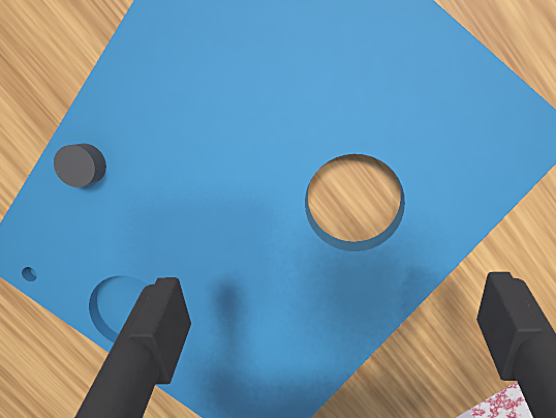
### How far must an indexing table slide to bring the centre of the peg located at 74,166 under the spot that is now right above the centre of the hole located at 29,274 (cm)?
6

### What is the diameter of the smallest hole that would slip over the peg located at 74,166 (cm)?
2

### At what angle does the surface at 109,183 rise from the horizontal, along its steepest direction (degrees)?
0

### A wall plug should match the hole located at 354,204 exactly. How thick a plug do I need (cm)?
4

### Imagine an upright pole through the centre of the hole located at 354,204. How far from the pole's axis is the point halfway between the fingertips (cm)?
2

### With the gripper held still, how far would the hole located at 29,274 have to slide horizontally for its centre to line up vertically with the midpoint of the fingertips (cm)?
15

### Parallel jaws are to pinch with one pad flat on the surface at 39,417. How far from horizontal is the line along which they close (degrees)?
90

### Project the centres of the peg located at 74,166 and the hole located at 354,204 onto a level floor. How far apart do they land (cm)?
12

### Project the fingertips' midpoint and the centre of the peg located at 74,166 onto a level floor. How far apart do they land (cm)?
11

